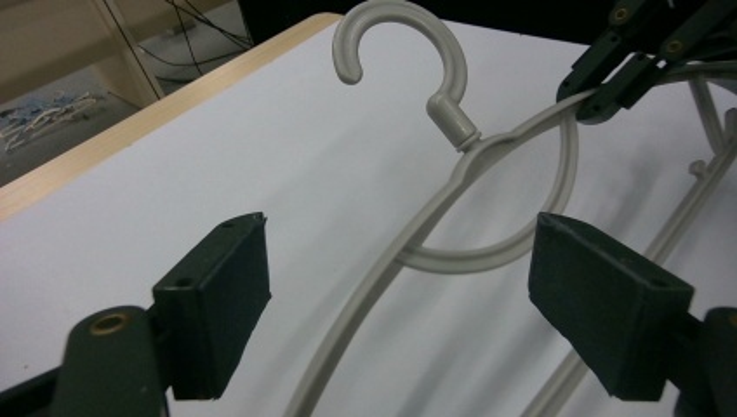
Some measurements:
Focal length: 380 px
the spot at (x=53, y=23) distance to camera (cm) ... 113.4
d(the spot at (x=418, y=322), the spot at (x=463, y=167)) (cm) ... 10.6
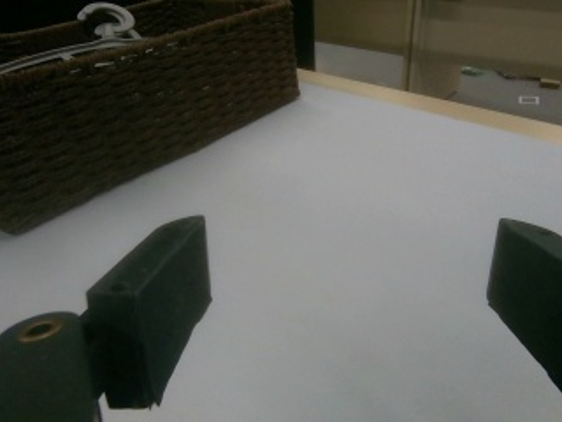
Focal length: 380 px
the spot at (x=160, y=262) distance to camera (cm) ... 7.8
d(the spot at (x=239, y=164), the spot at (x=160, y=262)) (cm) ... 32.6
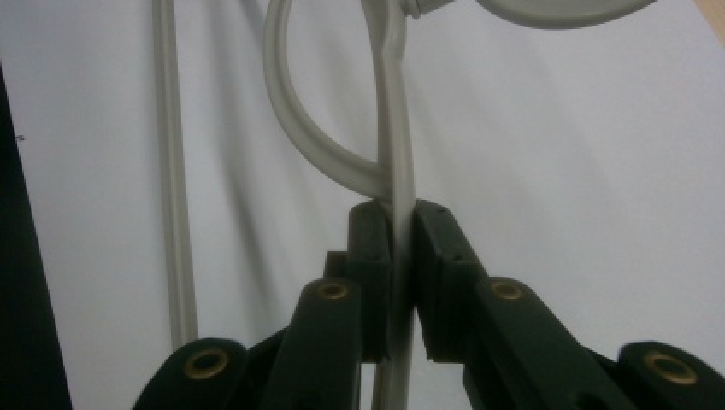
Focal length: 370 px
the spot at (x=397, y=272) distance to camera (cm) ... 8.6
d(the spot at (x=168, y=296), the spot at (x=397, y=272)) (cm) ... 13.0
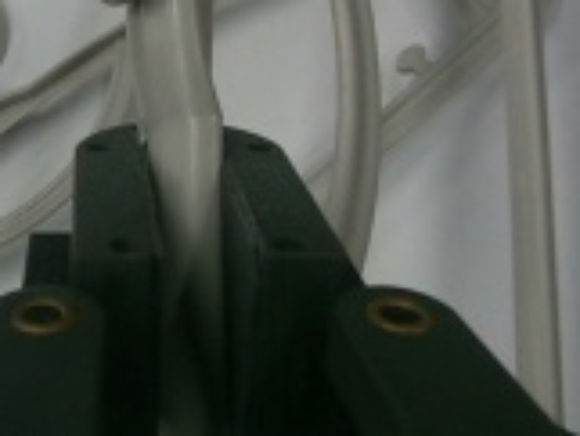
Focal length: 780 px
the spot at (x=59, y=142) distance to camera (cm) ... 26.5
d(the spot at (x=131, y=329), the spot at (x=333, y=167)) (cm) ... 16.4
